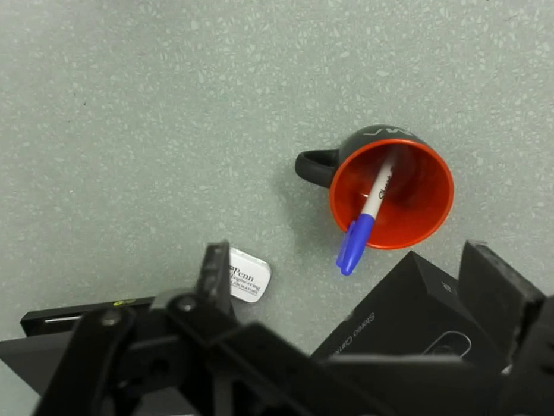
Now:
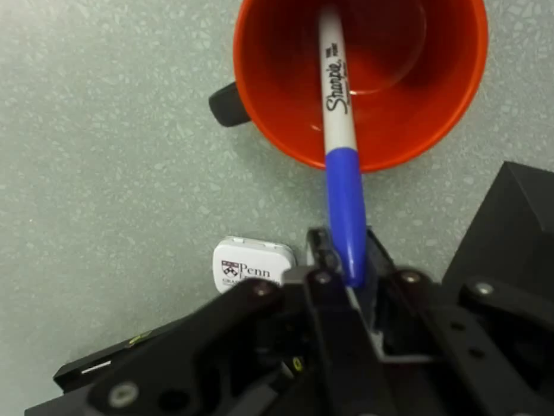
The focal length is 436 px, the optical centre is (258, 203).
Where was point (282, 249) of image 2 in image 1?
[266, 265]
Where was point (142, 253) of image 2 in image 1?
[157, 241]
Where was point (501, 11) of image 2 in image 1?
hidden
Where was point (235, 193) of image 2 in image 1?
[249, 221]
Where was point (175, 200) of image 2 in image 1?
[203, 213]
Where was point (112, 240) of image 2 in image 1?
[136, 225]
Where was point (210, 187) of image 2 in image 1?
[233, 212]
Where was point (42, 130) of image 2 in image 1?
[122, 134]
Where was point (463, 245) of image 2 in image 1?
[375, 290]
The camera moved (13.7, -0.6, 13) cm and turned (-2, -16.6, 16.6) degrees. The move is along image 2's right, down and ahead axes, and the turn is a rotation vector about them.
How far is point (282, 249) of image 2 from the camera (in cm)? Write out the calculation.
Match in image 1: (266, 265)
Lens distortion: small
With the camera's turn undone = (266, 265) rotated by (2, 16.6, -16.6) degrees = (411, 229)
Shift in x = 411 - 282 = 129 px
Pixels from centre = 411 - 258 = 153 px
Depth = (focal length · move right - pixels from centre · move ahead) / shift = (436 · 13.7 - 153 · 13) / 129 = (5973.2 - 1989) / 129 = 3984.2 / 129 = 30.9 cm
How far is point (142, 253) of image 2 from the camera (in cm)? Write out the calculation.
Match in image 1: (157, 241)
Lens distortion: small
With the camera's turn undone = (157, 241) rotated by (2, 16.6, -16.6) degrees = (296, 234)
Shift in x = 296 - 142 = 154 px
Pixels from centre = 296 - 258 = 38 px
Depth = (focal length · move right - pixels from centre · move ahead) / shift = (436 · 13.7 - 38 · 13) / 154 = (5973.2 - 494) / 154 = 5479.2 / 154 = 35.6 cm
